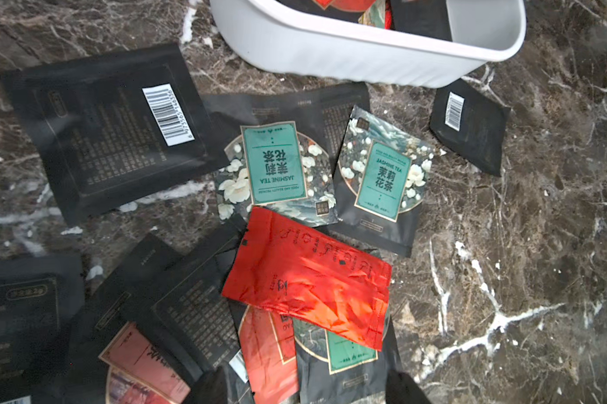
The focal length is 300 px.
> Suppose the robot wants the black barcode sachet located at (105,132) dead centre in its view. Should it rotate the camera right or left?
left
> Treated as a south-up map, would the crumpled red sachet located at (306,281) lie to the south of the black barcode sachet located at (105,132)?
no
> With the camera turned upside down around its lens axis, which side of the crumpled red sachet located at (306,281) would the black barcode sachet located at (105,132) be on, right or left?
right
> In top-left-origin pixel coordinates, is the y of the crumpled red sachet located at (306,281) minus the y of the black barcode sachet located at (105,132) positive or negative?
positive
